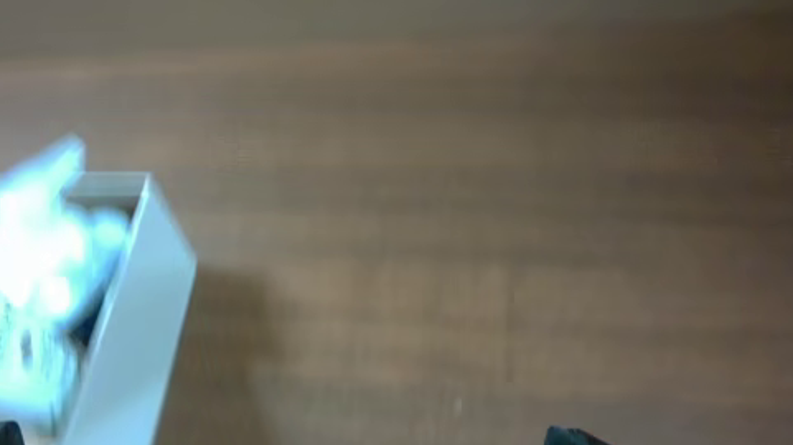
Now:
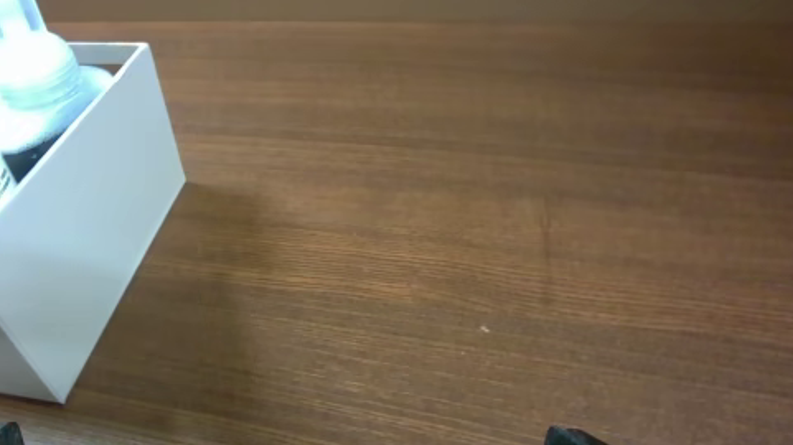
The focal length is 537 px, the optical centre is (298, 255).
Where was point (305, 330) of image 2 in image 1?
[315, 417]
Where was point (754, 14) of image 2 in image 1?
[718, 17]
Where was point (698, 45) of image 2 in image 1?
[662, 59]
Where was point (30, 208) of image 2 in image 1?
[91, 384]
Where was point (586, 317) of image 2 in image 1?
[540, 390]
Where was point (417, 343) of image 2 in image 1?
[405, 424]
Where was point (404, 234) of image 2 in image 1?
[391, 312]
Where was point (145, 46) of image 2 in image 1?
[151, 177]
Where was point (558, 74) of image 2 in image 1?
[528, 108]
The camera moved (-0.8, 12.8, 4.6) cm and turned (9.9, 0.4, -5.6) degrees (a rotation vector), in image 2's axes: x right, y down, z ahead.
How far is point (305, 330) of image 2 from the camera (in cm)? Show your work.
In image 1: (315, 417)
Lens distortion: small
Without the rotation = (315, 417) rotated by (-9.9, -0.4, 5.6) degrees = (291, 526)
Disparity in y = 526 - 330 = 196 px
Pixels from centre = 526 - 255 = 271 px
Depth = (focal length * move down - pixels from centre * move ahead) / disparity = (537 * 12.8 - 271 * 4.6) / 196 = (6873.6 - 1246.6) / 196 = 5627 / 196 = 28.7 cm
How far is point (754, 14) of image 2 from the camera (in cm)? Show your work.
In image 1: (718, 17)
Lens distortion: small
Without the rotation = (718, 17) rotated by (-9.9, -0.4, 5.6) degrees = (706, 160)
Disparity in y = 160 - 14 = 146 px
Pixels from centre = 160 - 255 = -95 px
Depth = (focal length * move down - pixels from centre * move ahead) / disparity = (537 * 12.8 - (-95) * 4.6) / 146 = (6873.6 - (-437)) / 146 = 7310.6 / 146 = 50.1 cm
